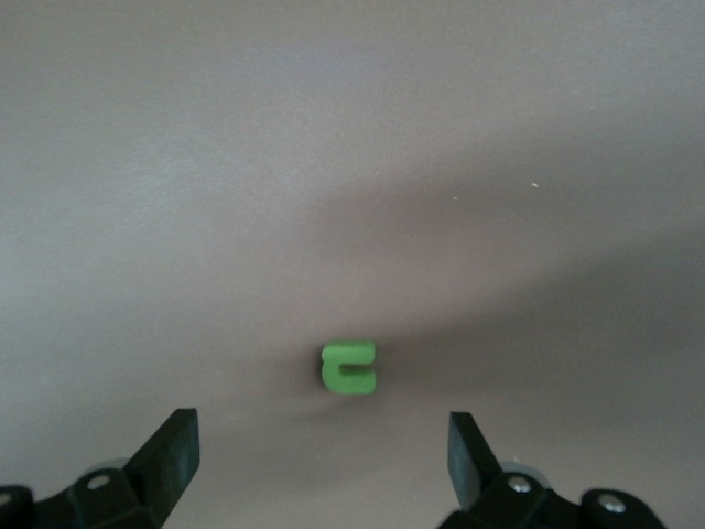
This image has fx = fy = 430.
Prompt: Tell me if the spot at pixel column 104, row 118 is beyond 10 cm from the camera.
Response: Yes.

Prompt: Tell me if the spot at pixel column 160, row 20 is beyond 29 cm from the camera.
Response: No.

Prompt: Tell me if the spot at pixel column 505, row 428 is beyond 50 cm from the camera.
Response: No.

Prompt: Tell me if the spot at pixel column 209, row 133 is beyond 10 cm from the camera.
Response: Yes.

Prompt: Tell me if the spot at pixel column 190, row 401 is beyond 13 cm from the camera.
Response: Yes.

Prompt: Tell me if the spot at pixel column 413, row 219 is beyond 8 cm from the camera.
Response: Yes.

